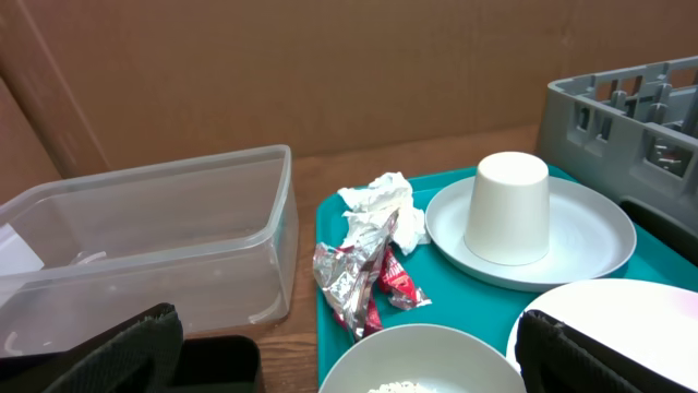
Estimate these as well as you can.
Give me the range from the camera to the white cup. 0.305 metres
Where does the pale grey plate near [592, 229] sit laterally compared with the fingertips? Right: 0.240 metres
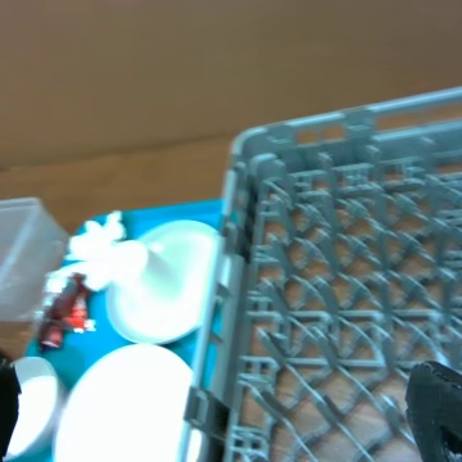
Give me the range from the camera to the grey rack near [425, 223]. 0.463 metres
Where does the grey rack sit laterally compared with the fingertips? Right: 0.236 metres
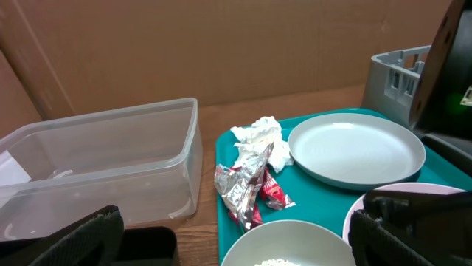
Give me the range from the camera to the bowl near [297, 241]. 0.225 metres
Where does the bowl near [297, 241] sit laterally compared with the fingertips? Right: 0.058 metres
